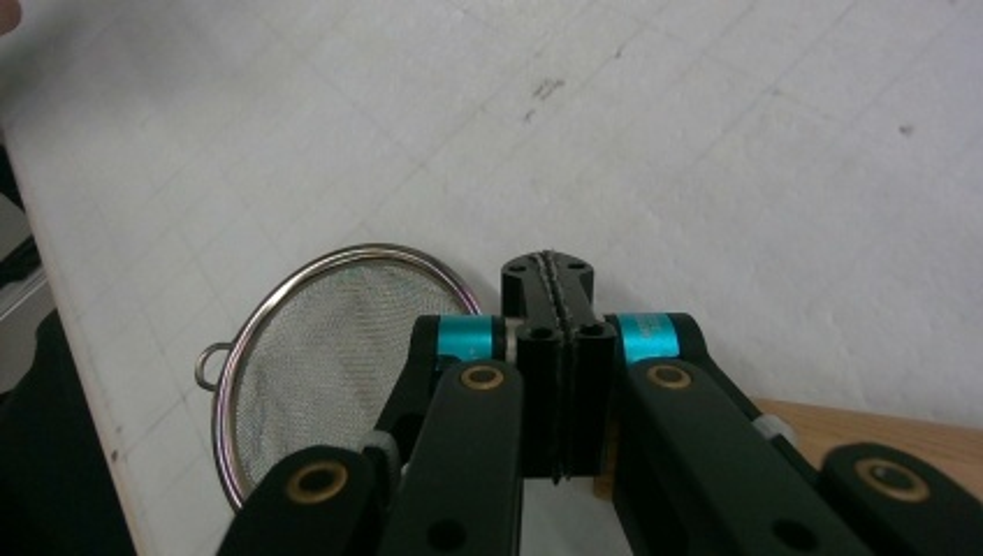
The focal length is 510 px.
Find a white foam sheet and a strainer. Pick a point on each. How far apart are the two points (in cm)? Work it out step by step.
White foam sheet: pixel (724, 144), depth ≈ 12.0 cm
Strainer: pixel (316, 360), depth ≈ 12.5 cm
Difference in the image plane ≈ 11.2 cm
Depth difference = 12.5 − 12.0 = 0.5 cm
Straight-line distance = √(difference in the image plane² + depth difference²) = √(11.2² + 0.5²) = 11.2 cm
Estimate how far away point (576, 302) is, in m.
0.08
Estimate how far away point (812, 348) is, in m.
0.10
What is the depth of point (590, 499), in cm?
10.2
